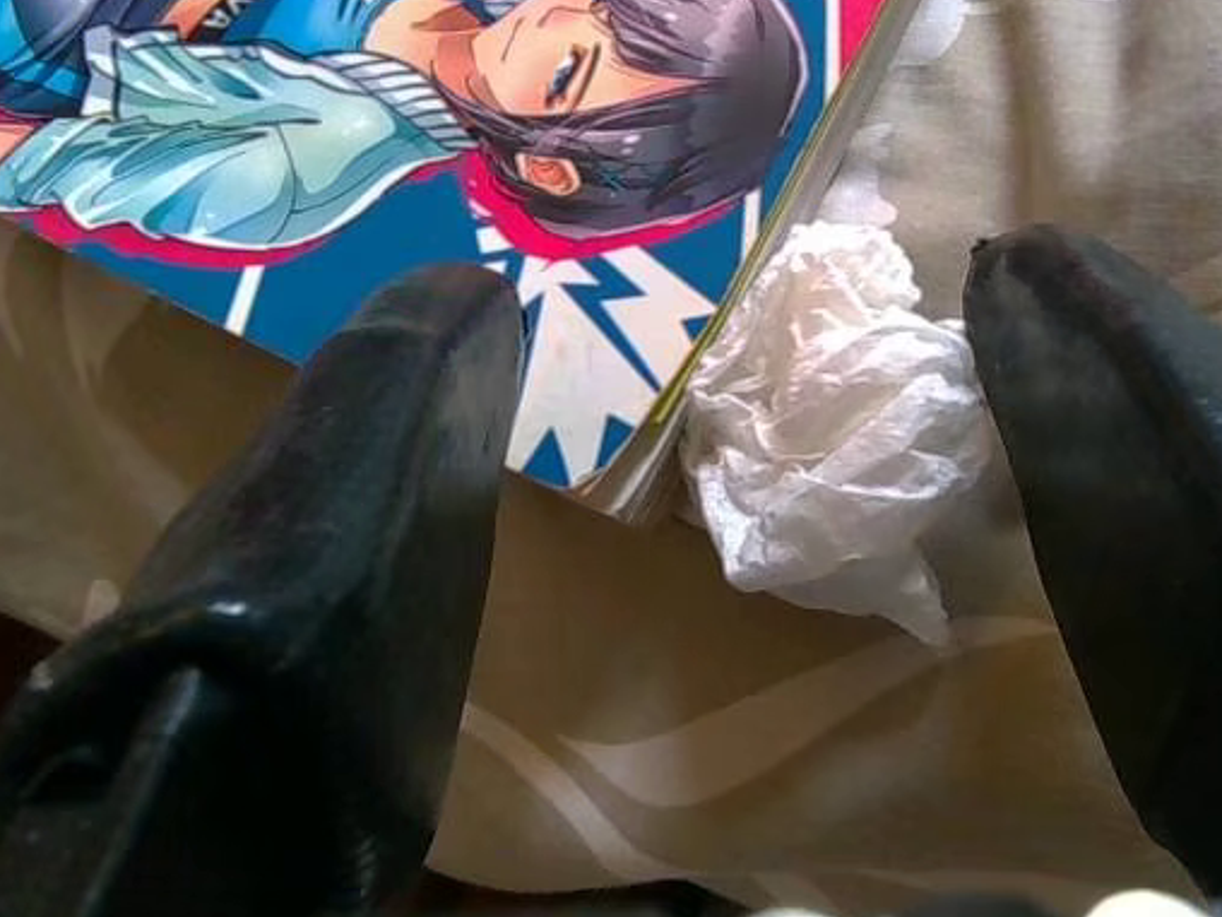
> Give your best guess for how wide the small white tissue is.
about 34 millimeters
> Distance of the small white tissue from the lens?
about 101 millimeters
